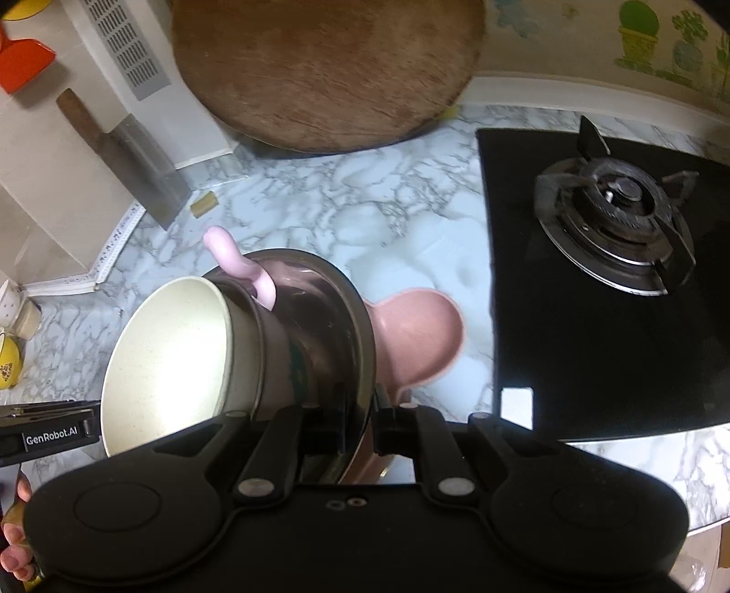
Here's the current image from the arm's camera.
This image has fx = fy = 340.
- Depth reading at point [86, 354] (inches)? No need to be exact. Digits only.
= 16
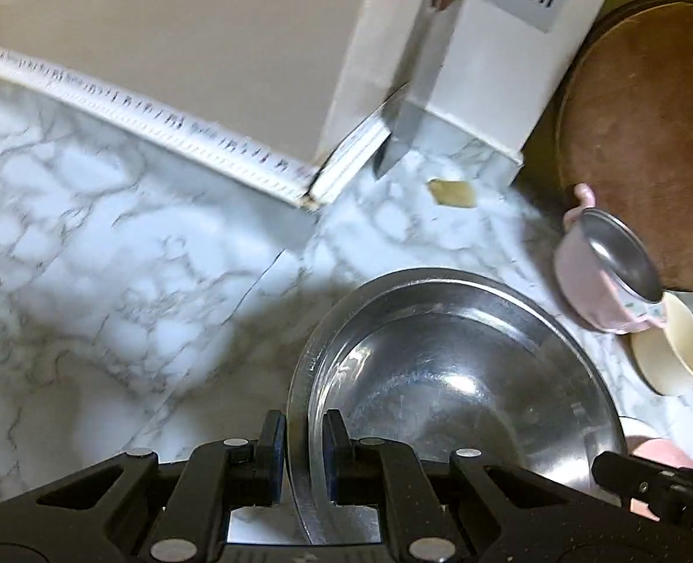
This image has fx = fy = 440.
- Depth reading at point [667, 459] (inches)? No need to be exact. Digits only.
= 11
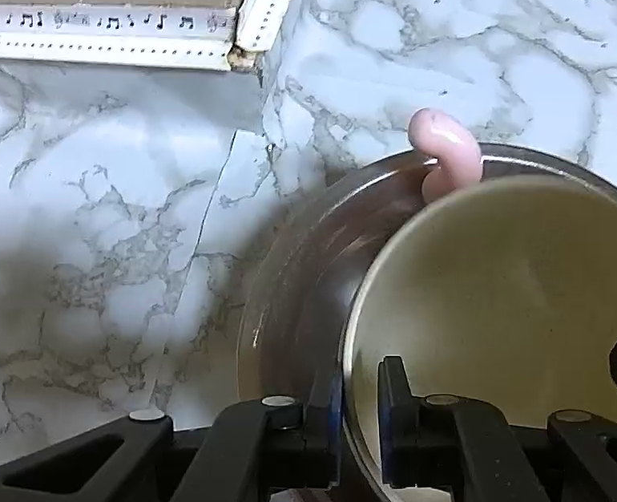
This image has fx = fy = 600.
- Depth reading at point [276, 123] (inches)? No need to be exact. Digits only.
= 13
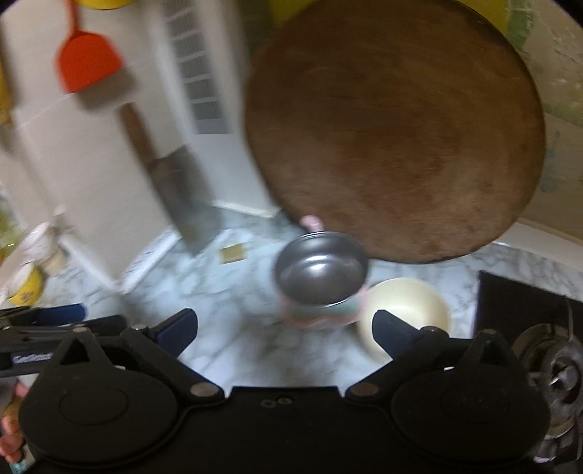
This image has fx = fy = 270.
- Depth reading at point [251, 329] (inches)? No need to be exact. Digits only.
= 15
